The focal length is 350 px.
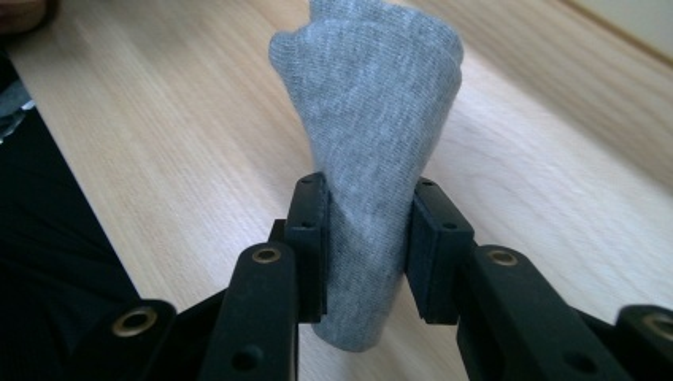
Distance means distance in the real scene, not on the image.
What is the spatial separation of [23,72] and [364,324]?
251mm

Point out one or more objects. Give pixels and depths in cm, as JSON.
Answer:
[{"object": "grey rolled sock", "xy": [369, 119], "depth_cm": 8.7}]

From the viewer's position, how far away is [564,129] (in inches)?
5.29

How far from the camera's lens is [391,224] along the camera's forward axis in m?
0.091

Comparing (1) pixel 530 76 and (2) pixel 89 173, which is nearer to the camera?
(1) pixel 530 76

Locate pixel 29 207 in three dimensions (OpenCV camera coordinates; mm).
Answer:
(-213, 12, 238)

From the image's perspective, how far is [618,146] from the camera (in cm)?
12.9

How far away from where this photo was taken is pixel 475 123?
0.467ft

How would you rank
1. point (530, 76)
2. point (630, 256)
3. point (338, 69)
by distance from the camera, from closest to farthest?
point (338, 69), point (630, 256), point (530, 76)

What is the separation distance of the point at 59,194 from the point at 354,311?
24.4 cm

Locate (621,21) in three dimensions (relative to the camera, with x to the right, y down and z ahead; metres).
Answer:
(0.111, -0.066, 0.134)

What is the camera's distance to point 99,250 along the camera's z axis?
22.3 centimetres

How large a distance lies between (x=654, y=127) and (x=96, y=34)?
0.923 feet

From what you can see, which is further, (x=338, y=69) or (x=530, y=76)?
(x=530, y=76)

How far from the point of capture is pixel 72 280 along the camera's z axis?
0.721 ft

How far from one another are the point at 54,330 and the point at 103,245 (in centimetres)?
5.7

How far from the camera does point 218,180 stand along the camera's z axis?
15.9 centimetres

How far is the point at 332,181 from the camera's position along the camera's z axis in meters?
0.095
